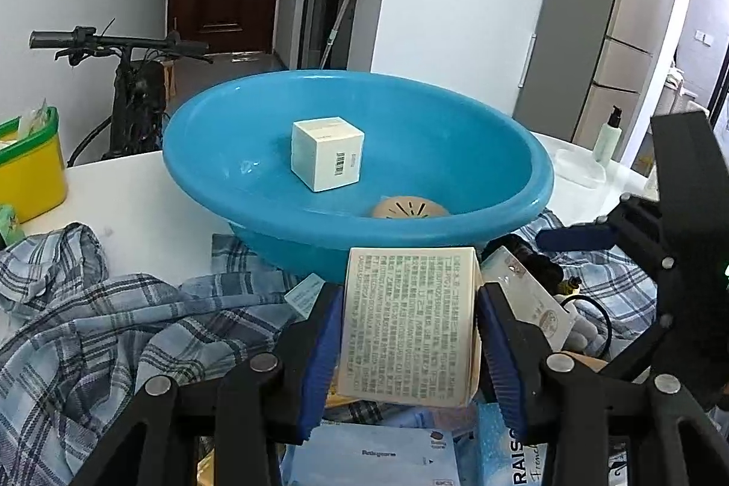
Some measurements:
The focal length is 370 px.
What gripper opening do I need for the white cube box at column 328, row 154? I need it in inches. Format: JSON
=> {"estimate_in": 3.1}
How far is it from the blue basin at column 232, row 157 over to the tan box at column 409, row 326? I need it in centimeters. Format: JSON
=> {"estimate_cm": 31.2}
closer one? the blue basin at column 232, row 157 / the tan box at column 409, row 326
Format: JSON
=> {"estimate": "tan box"}
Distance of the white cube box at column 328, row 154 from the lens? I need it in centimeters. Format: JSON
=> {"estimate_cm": 36.5}
